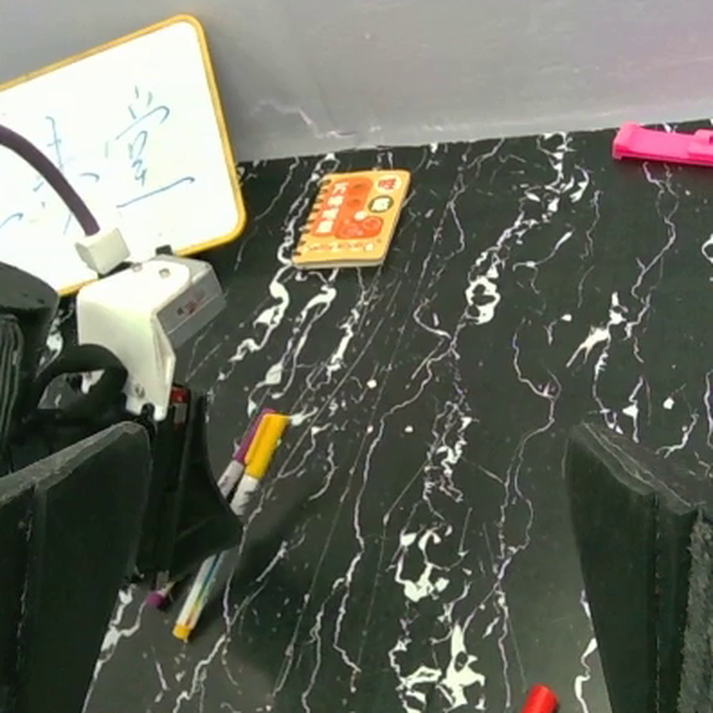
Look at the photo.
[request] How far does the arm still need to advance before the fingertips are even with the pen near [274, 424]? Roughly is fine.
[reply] 188 millimeters.
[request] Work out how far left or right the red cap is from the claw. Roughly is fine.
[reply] 75 millimeters right.
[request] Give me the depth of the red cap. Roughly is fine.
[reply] 318 millimeters.
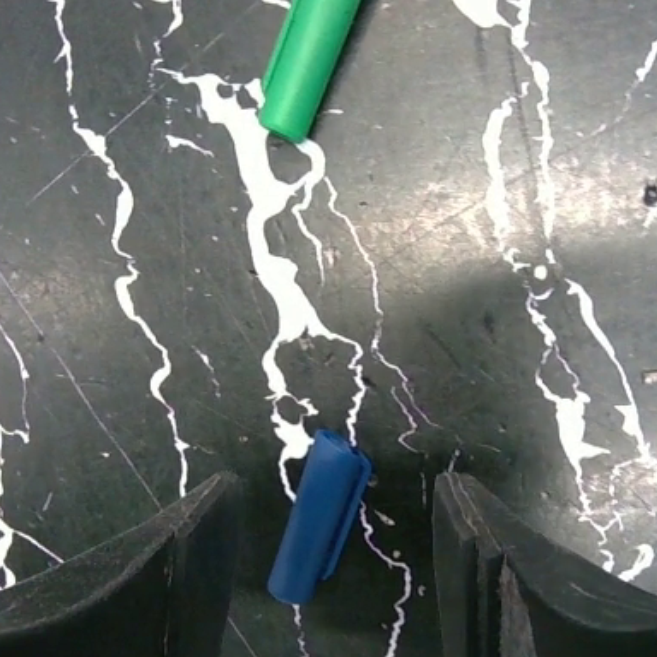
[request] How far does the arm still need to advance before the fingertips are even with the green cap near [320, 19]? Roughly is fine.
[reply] 66 millimeters.
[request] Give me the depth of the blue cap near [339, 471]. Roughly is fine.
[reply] 152 millimeters.
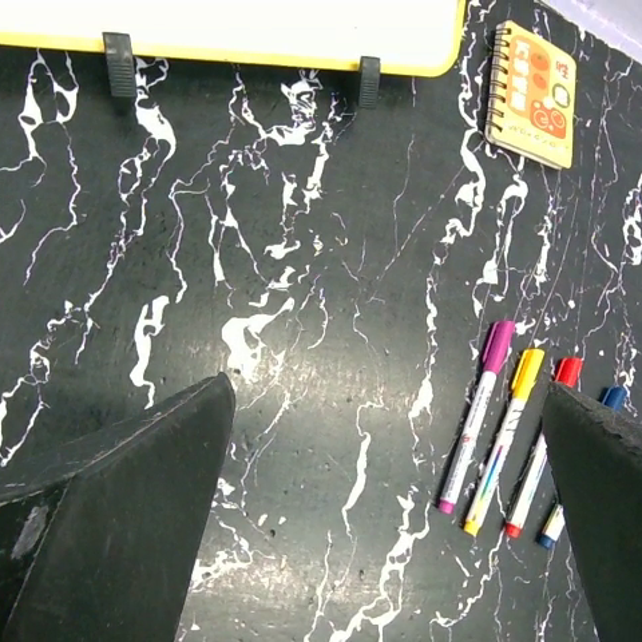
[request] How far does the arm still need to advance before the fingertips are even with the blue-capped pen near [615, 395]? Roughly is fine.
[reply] 146 millimeters.
